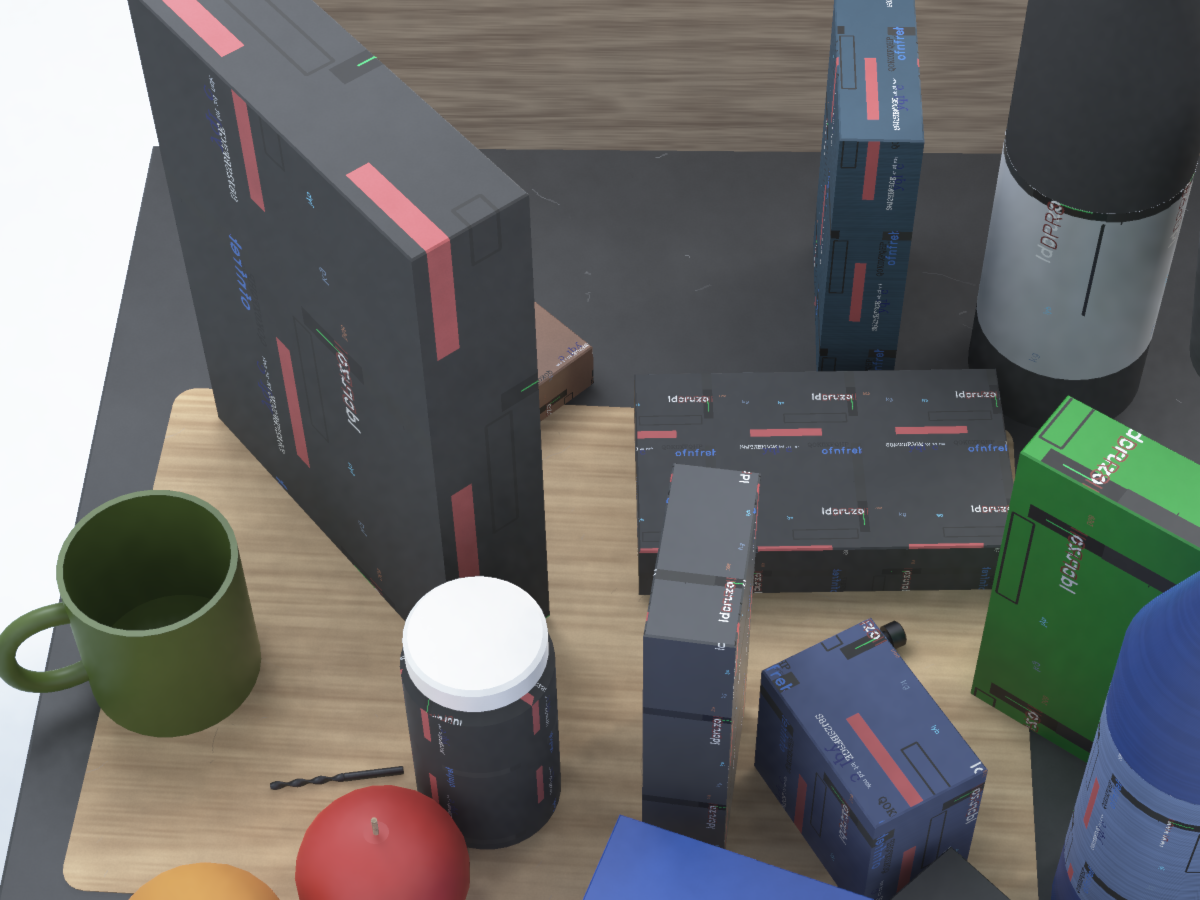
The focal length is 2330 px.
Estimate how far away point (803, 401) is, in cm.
113.6
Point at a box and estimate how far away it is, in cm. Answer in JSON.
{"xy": [865, 762], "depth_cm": 95.8}
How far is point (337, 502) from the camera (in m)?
1.089
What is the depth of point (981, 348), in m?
1.166
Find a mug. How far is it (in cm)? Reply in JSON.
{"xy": [142, 588], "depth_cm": 109.6}
